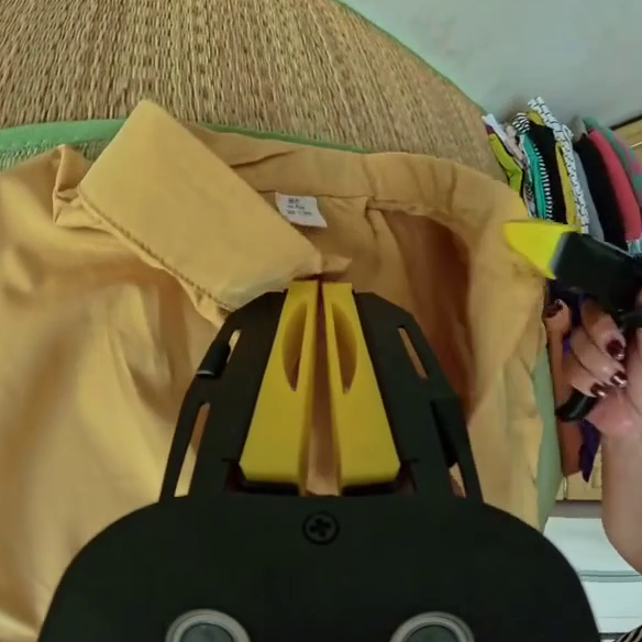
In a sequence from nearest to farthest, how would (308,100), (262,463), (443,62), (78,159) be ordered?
(262,463)
(78,159)
(308,100)
(443,62)

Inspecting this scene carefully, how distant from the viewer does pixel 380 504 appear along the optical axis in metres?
0.054

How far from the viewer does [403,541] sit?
0.156 feet

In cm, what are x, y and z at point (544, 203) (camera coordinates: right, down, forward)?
(48.3, -24.2, 52.9)

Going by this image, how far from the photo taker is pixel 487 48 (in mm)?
393

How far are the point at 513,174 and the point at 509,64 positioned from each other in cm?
25.3

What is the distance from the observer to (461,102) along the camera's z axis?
0.495 meters

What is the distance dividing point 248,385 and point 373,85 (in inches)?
13.79

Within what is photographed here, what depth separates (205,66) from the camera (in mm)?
157

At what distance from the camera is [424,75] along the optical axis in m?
0.395

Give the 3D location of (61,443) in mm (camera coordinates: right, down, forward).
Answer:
(-111, 55, 99)

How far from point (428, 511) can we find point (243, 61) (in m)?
0.274

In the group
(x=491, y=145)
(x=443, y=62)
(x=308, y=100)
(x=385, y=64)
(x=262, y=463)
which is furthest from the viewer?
(x=491, y=145)

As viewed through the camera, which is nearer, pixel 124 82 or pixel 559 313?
pixel 124 82

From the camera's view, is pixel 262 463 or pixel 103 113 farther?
pixel 103 113

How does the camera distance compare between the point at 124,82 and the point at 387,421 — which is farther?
the point at 124,82

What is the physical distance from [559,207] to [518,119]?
0.216 metres

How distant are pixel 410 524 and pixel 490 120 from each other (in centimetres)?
81.3

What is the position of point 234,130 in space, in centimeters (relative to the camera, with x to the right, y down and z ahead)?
(-5.5, -12.0, 16.8)

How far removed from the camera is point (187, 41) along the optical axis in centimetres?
14.8

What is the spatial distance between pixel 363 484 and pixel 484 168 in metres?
0.606

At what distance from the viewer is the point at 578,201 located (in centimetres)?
48.1

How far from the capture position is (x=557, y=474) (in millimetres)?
526
